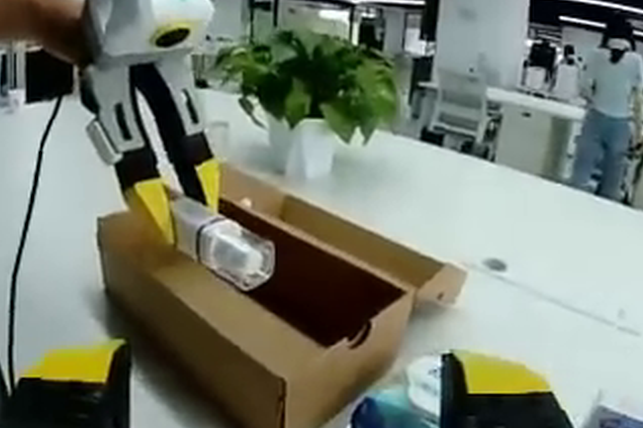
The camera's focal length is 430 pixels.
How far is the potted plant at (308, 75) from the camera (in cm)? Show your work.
Real size ≈ 24.6 cm
Opposite edges: (280, 31), (350, 140)
Size in pixels = √((350 − 280)² + (140 − 31)²) = 130 px
Distance = focal length × real size / size in pixels = 430 × 24.6 / 130 = 81.4 cm
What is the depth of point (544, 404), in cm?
6.5
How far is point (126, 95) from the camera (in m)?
0.267
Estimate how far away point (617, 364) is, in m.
0.328
